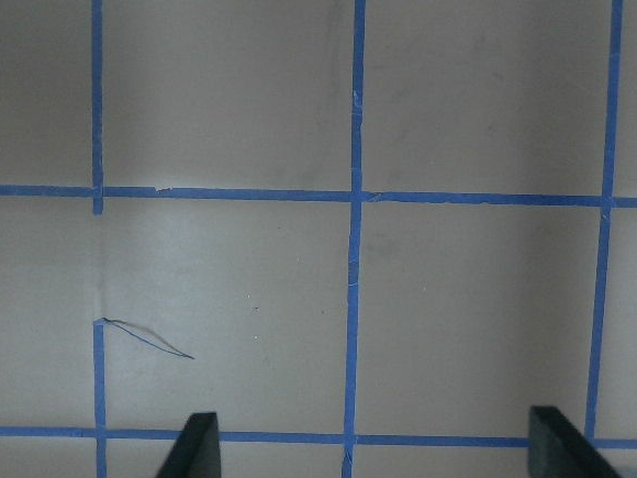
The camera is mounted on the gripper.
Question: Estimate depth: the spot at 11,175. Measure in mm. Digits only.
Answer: 492

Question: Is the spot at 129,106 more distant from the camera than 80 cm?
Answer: Nope.

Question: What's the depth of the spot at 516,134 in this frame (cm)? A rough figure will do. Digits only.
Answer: 47

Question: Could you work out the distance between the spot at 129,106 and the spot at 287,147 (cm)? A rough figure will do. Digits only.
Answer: 15

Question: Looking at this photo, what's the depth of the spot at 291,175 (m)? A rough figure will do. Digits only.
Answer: 0.48

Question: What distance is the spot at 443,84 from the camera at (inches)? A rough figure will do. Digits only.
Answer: 19

